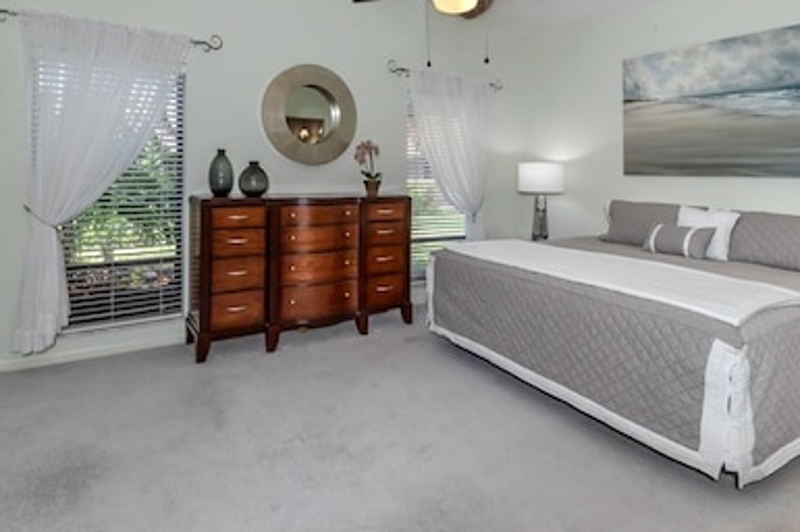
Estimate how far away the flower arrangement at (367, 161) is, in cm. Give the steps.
Endpoints: (366, 139), (368, 178)
True size ≈ 32.5 cm
Size in pixels = √((368 − 366)² + (178 − 139)²) = 39 px
Focal length ≈ 510 px
Distance from the camera = focal length × true size / size in pixels = 510 × 32.5 / 39 = 425.0 cm
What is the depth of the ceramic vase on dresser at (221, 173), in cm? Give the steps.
Endpoints: (221, 148), (221, 198)
True size ≈ 34.3 cm
Size in pixels = 198 − 148 = 50 px
Distance from the camera = focal length × true size / size in pixels = 510 × 34.3 / 50 = 349.9 cm
